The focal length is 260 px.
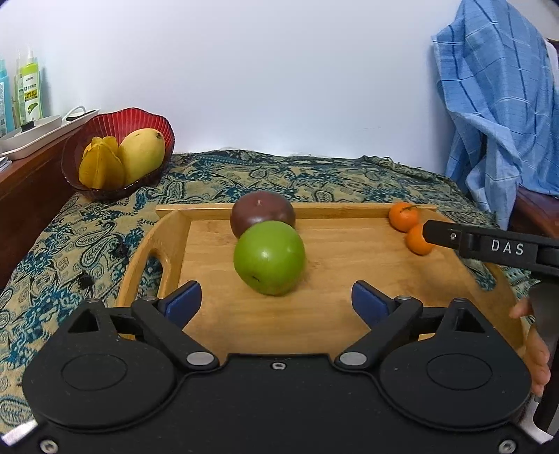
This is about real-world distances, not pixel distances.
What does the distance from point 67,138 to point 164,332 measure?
50.9 centimetres

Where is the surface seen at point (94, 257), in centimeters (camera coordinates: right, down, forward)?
(-20.6, 4.2, 23.7)

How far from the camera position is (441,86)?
1.687ft

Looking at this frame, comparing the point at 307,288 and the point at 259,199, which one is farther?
the point at 259,199

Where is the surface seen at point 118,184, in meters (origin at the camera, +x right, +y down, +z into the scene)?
(-0.247, -0.056, 0.348)

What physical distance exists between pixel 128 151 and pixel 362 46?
561 mm

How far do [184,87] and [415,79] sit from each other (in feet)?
1.94

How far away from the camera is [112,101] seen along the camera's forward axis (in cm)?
50.3

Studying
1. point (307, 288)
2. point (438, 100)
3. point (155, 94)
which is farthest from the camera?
point (438, 100)

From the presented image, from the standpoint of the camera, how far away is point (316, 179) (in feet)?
1.45

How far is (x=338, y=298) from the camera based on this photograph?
0.711 ft

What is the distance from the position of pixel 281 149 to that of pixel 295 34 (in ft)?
0.96

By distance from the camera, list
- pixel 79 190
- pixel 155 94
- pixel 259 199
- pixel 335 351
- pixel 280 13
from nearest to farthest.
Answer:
pixel 335 351, pixel 259 199, pixel 79 190, pixel 280 13, pixel 155 94

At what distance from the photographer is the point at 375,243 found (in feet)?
0.93

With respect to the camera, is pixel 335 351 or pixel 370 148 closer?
pixel 335 351

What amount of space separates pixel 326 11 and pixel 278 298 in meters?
0.61

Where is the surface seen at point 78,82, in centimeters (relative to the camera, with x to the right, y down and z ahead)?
(-51.6, -35.6, 45.2)

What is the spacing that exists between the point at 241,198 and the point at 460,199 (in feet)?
1.54

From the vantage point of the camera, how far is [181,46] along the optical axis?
467 mm

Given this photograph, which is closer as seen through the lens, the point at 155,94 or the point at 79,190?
the point at 79,190

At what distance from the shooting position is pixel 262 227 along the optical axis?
201mm

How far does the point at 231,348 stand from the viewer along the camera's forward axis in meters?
0.17

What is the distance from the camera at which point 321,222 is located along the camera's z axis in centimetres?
30.8
